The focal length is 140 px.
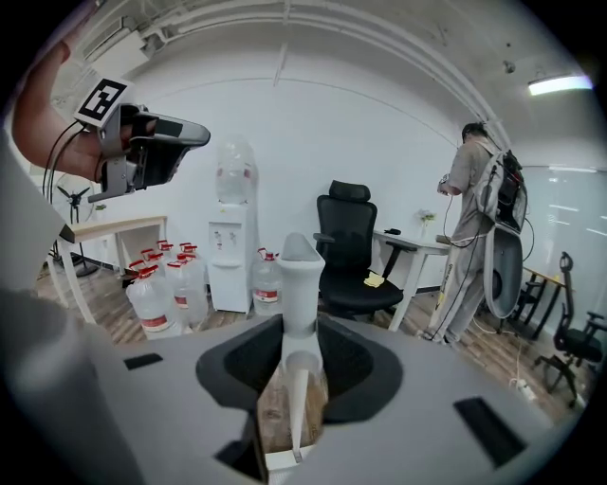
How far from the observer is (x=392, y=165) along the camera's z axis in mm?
1131

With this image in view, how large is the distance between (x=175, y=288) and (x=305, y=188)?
3.850 feet

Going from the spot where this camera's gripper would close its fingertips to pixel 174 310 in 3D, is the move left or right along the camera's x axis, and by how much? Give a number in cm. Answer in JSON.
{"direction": "left", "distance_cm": 75.1}

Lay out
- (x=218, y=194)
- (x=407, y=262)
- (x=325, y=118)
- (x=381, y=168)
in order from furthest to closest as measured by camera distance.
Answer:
(x=407, y=262) > (x=381, y=168) > (x=325, y=118) > (x=218, y=194)

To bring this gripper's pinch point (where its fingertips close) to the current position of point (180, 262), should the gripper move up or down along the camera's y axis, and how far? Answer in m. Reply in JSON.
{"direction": "down", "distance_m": 0.054}

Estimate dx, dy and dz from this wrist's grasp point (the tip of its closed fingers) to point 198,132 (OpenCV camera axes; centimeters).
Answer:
(-12.4, -19.6, 2.1)

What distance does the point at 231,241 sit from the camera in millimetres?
900

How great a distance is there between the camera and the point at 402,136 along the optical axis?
106.8 centimetres

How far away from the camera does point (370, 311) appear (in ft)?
2.18

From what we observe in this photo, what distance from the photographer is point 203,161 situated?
0.95 meters

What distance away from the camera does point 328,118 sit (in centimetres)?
98.1

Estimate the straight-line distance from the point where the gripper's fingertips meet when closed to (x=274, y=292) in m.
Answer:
0.96

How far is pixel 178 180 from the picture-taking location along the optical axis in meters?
0.95

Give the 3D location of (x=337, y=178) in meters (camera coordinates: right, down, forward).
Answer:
(0.286, -0.564, 1.118)

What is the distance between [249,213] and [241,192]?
0.505 ft

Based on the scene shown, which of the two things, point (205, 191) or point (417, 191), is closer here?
point (205, 191)

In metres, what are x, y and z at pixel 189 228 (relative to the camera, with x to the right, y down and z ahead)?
(-0.996, -0.150, 1.060)

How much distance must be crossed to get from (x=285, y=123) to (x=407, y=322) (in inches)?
78.76

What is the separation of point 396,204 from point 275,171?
45.70 inches

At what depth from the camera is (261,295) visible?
989mm

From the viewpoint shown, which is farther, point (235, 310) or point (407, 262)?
point (407, 262)

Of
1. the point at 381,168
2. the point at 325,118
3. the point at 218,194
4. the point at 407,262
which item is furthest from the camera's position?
the point at 407,262

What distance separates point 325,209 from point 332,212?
5.5 centimetres

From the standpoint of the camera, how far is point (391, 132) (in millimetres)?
1049

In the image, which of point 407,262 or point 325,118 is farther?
point 407,262

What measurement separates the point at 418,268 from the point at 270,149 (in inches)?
54.55

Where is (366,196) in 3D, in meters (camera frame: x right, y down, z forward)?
(0.508, -0.395, 1.058)
